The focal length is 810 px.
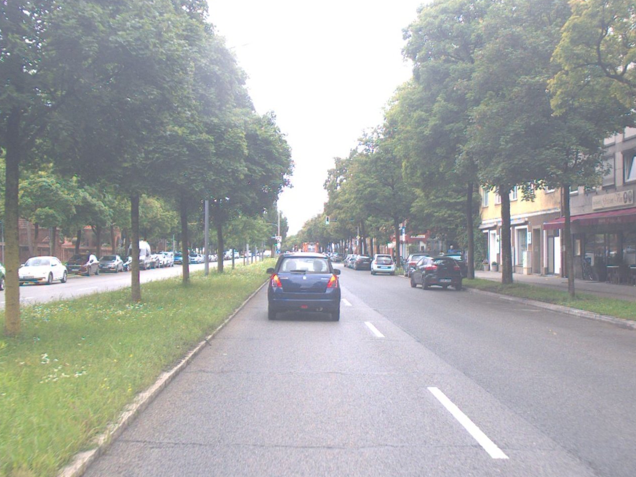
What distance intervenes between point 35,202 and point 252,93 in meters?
28.9

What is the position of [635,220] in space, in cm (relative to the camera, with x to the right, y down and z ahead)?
(1357, -75, 3444)

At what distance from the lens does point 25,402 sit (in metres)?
6.60

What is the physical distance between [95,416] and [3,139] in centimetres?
643

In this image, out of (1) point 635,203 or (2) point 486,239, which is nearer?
(1) point 635,203

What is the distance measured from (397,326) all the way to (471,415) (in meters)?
8.95

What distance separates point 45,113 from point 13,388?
528 centimetres

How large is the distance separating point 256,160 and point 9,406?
70.2 ft

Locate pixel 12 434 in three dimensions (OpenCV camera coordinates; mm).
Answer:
(-2132, 1307, 5625)

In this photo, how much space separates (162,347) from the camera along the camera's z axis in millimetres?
10889

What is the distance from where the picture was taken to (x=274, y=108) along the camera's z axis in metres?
40.9

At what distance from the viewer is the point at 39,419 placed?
239 inches

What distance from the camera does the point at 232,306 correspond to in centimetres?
1931

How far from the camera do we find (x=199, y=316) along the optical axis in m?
15.0

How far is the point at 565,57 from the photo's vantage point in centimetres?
1860

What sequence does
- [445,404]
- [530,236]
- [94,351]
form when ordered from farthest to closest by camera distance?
[530,236]
[94,351]
[445,404]

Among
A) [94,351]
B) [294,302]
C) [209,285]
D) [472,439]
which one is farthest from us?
[209,285]

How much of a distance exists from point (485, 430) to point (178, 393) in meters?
3.45

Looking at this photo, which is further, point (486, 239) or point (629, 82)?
point (486, 239)

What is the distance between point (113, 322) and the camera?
14515 millimetres

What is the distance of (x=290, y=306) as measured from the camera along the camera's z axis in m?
17.5

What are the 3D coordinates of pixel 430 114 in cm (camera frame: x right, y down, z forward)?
(477, -500, 3420)

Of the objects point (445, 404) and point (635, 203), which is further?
point (635, 203)
